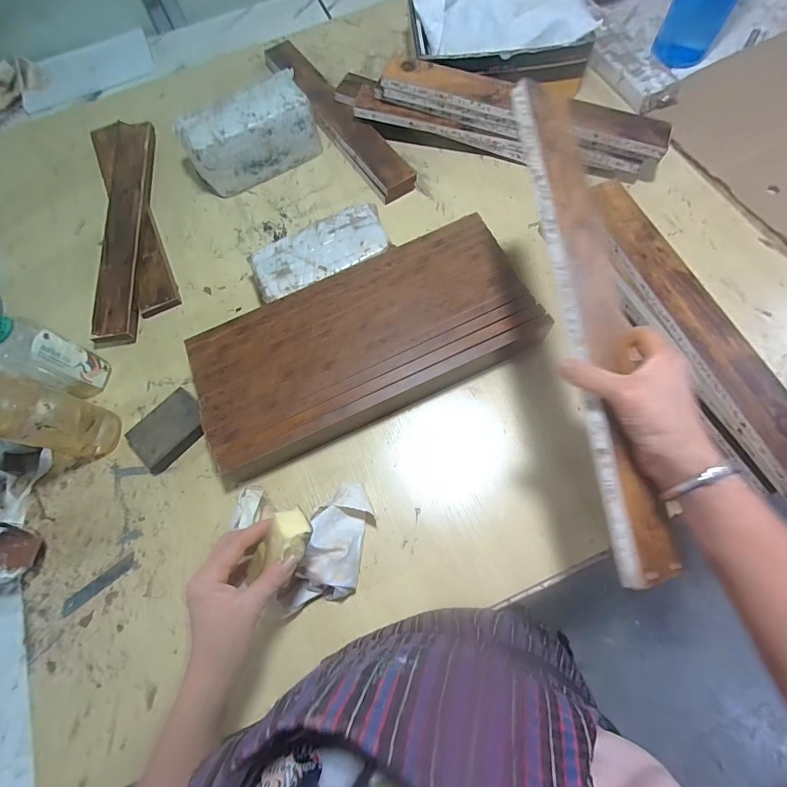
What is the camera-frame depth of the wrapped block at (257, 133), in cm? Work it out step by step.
Edge pixels: (192, 165), (310, 107)
Real size across the view ≈ 23.1 cm
Size in the image = √((310 − 192)² + (165 − 107)²) = 131 px
Focal length ≈ 390 px
Depth = focal length × real size ÷ size in the image = 390 × 23.1 ÷ 131 = 68.8 cm
